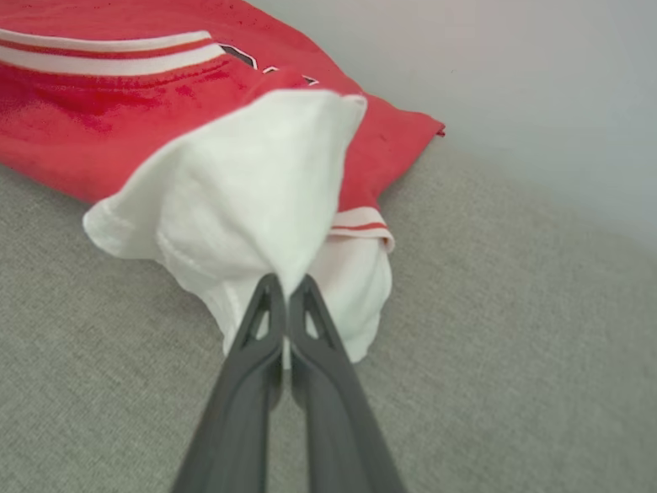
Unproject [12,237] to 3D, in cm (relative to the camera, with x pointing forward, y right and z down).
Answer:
(18.4, -15.5, -0.5)

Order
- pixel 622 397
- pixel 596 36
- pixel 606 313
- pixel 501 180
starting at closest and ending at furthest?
pixel 622 397, pixel 606 313, pixel 501 180, pixel 596 36

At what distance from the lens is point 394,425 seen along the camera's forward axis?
0.586 feet

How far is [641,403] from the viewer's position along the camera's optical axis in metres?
0.220

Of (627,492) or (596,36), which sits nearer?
(627,492)

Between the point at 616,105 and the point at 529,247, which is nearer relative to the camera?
the point at 529,247

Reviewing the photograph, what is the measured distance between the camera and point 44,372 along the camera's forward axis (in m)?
0.154

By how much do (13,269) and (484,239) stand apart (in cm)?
25.7

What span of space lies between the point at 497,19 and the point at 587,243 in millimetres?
232

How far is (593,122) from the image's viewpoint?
0.414m

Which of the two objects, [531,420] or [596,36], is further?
[596,36]

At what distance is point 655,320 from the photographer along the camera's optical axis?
0.864ft

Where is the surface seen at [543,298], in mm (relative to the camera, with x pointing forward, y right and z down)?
(245, 121, 30)

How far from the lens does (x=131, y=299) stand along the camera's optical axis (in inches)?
7.08

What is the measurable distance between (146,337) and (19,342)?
2.07 inches

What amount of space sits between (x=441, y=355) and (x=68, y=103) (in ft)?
0.737

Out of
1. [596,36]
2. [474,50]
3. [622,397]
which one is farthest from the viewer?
[474,50]

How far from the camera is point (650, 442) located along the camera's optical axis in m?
0.208

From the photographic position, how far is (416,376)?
0.637ft

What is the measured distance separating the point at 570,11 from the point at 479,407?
1.151ft

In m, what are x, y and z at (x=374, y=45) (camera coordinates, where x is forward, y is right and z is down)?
(0.465, 0.049, -0.221)

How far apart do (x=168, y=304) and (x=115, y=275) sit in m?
0.030

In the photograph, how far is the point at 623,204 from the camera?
44.7 cm
